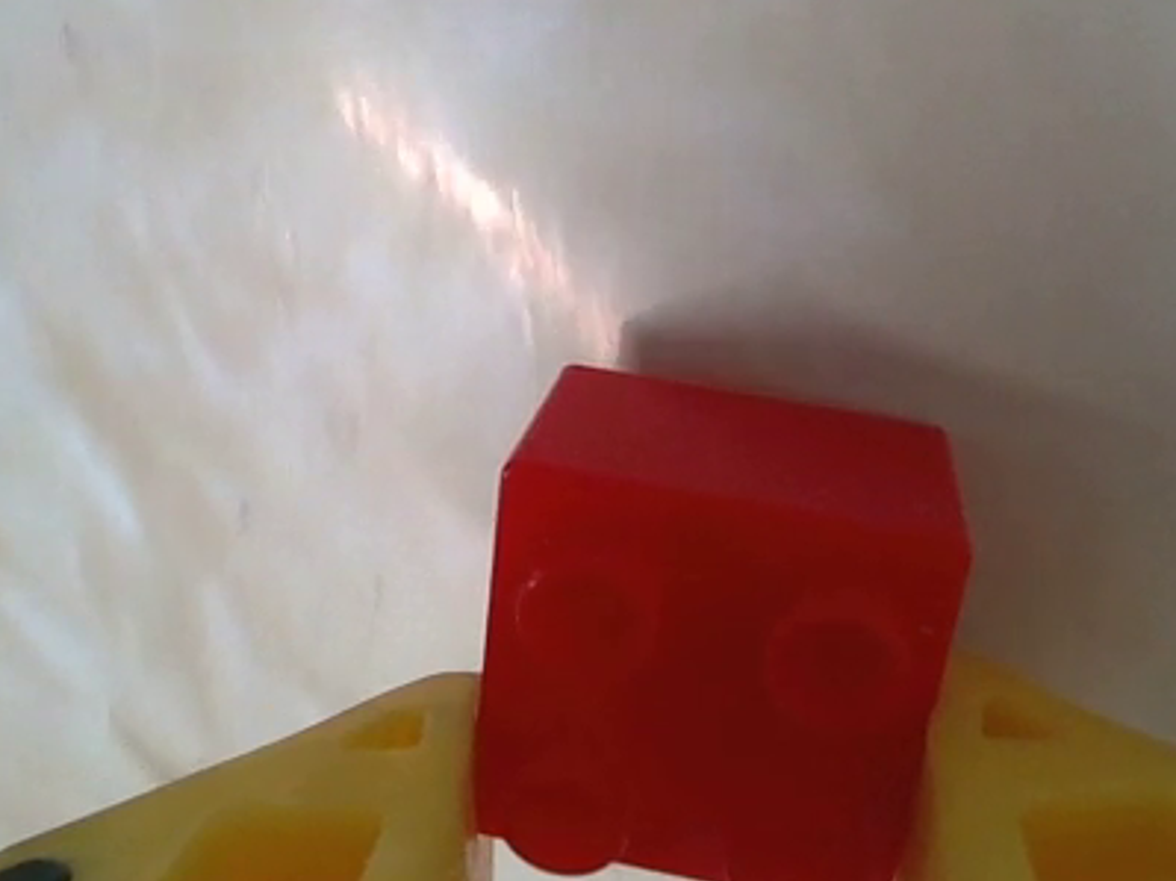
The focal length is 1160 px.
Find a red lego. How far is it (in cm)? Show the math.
Position in the image: (729, 573)
Edges: (674, 870), (757, 400)
Apparent span = √((757 - 674)² + (870 - 400)²) = 477 px
Real span ≈ 3.4 cm
Distance from the camera = focal length · real span / apparent span = 1160 · 3.4 / 477 = 8.3 cm
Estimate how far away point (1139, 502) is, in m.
0.088
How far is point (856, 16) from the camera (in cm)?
8.6
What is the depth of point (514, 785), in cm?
8.1
